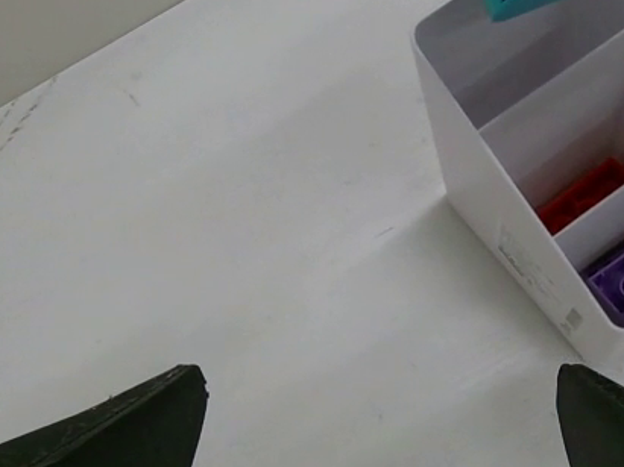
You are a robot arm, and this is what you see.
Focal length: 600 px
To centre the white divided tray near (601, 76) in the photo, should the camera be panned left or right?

right

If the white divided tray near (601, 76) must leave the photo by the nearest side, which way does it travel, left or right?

right

